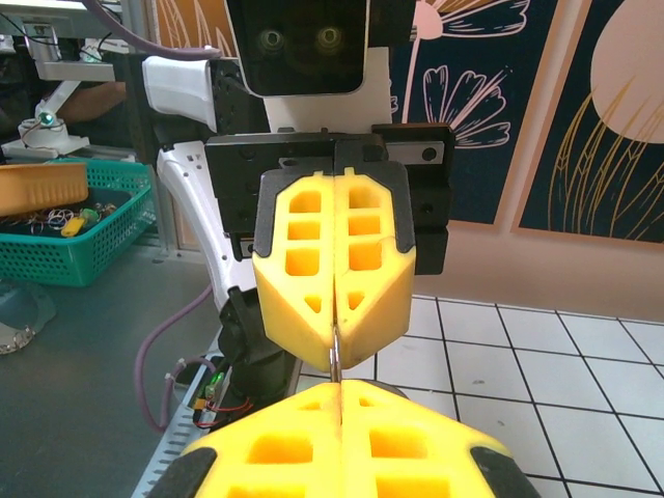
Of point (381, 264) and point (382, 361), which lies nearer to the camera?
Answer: point (381, 264)
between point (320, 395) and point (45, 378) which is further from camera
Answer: point (45, 378)
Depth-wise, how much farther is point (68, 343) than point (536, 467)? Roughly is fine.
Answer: about 11 centimeters
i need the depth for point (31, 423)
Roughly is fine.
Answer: about 44 centimeters
